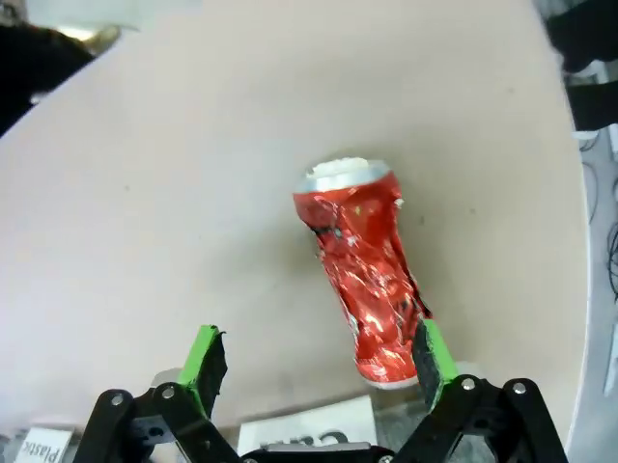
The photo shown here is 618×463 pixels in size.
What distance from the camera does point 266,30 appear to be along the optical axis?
0.19 m

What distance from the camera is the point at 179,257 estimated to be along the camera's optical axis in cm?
22.7

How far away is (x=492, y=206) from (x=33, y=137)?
13.70 inches

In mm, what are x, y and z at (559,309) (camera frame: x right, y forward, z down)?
(195, 219, 55)

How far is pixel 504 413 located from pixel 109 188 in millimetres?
256

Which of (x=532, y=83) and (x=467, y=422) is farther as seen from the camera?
(x=532, y=83)

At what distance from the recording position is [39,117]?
8.15 inches

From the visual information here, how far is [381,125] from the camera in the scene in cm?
19.7

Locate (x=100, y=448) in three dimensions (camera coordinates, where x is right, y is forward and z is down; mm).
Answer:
(-53, 66, 53)

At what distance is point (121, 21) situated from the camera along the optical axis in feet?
0.63

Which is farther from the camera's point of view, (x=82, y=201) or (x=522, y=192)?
(x=82, y=201)

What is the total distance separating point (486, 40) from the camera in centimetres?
17.7

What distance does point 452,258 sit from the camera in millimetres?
215

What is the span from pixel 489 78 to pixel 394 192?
10.5cm

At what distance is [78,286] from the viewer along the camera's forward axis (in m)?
0.24

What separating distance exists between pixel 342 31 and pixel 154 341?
258mm

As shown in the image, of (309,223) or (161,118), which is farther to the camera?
(161,118)

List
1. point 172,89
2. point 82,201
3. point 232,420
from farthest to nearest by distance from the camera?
point 232,420 → point 82,201 → point 172,89

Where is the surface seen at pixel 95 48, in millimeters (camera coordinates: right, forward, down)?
(-159, 198, -141)

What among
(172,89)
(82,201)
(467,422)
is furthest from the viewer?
(82,201)

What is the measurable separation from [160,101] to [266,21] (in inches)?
3.33

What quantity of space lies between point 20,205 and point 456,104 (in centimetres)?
34.6

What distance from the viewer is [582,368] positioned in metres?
0.23
